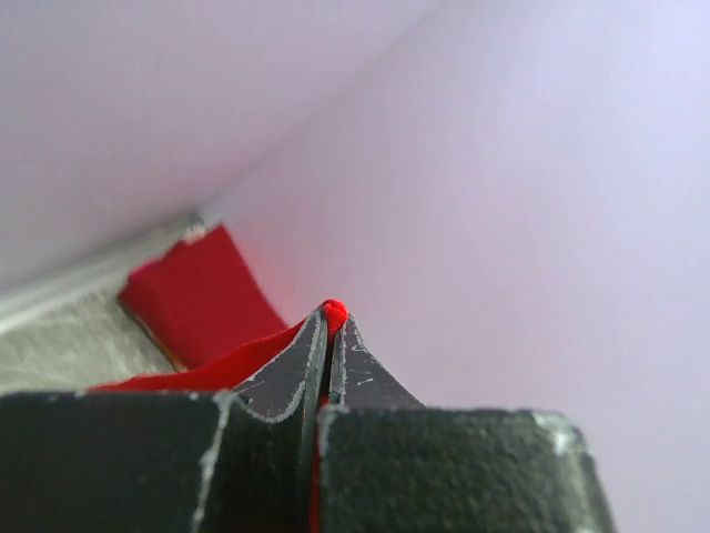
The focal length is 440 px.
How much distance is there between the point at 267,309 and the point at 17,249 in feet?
1.32

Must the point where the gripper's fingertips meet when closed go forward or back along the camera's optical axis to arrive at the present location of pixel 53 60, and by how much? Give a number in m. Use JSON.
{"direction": "forward", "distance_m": 0.100}

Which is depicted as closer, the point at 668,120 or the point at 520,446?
the point at 520,446

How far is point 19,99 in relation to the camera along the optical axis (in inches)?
10.23

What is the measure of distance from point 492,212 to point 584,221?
129 mm

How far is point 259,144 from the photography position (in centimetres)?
67.8

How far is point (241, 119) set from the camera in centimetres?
52.0

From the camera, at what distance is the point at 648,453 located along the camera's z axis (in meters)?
0.70

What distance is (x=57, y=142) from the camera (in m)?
0.32

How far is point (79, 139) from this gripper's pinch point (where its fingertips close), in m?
0.30

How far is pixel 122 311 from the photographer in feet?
2.13

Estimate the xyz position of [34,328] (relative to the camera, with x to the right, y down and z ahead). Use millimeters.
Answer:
(-408, 75, 550)

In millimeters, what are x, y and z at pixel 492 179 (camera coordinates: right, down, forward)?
(207, -134, 645)

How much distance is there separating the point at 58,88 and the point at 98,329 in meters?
0.43

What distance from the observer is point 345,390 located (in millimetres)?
82

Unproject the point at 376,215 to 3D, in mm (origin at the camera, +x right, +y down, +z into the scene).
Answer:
(39, -90, 731)

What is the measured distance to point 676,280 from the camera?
0.60 m

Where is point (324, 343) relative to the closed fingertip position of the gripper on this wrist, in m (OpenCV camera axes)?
(-0.002, 0.002, -0.033)

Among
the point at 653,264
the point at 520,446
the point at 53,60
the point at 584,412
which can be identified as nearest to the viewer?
the point at 520,446

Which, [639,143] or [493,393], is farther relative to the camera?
[493,393]

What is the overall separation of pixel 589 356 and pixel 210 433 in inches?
30.12

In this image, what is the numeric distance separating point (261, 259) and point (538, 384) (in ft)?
1.81

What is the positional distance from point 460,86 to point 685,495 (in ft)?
2.45

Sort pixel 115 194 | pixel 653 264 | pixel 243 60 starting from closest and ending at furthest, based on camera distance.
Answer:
pixel 243 60, pixel 115 194, pixel 653 264

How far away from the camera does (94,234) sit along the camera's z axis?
1.880 feet

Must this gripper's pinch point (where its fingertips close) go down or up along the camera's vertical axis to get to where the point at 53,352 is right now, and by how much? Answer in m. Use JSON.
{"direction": "down", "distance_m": 0.090}

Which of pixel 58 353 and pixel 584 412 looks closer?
pixel 58 353
